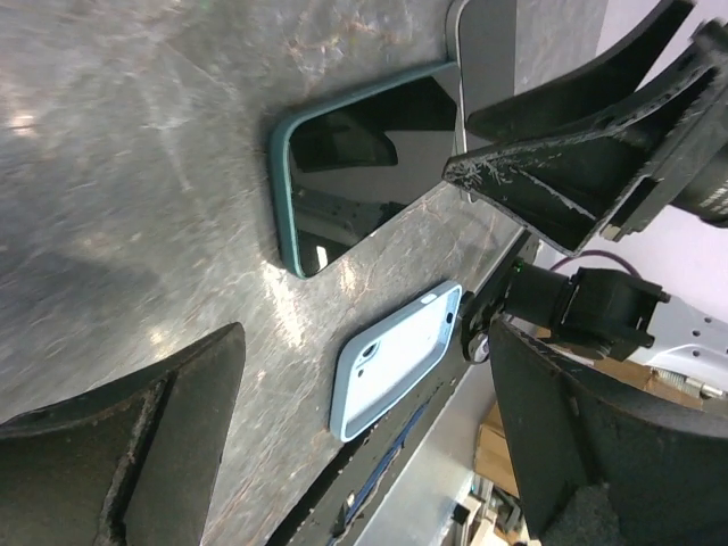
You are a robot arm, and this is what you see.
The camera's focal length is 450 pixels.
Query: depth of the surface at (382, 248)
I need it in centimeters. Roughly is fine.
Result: 27 cm.
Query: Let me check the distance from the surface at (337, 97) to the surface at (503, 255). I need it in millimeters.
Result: 348 mm.
